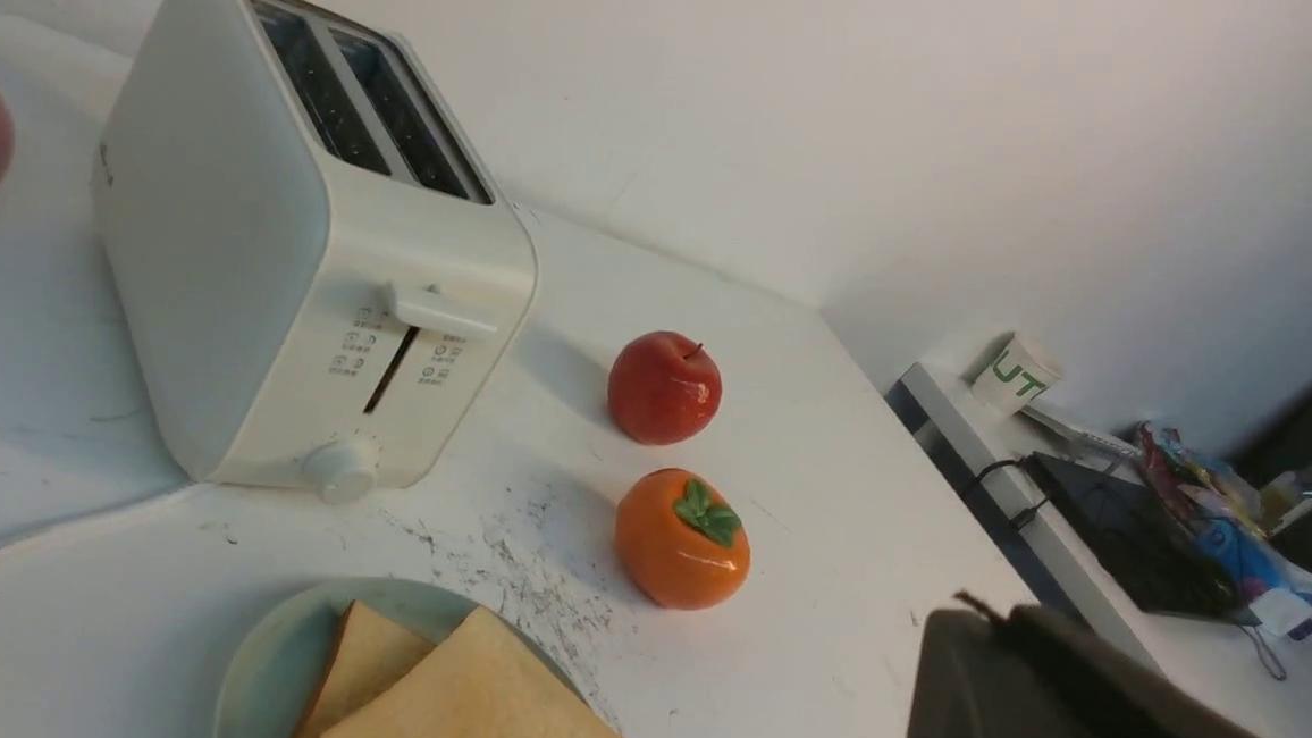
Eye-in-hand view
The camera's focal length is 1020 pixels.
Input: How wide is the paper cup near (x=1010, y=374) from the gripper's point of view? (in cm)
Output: 9.4
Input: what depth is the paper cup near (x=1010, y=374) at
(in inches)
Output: 53.1
